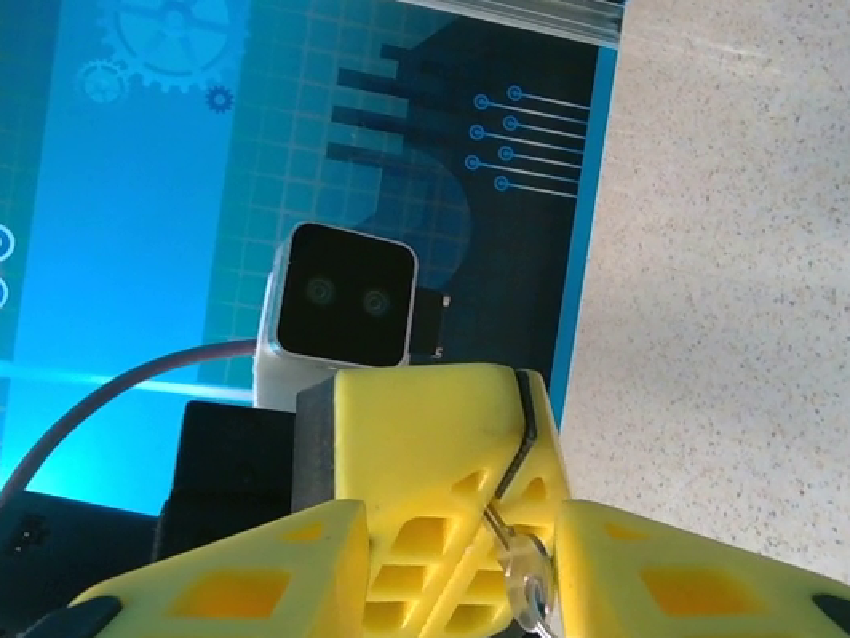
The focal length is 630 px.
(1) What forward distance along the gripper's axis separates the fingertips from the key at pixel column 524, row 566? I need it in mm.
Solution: 8
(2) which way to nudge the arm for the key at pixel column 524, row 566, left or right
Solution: right
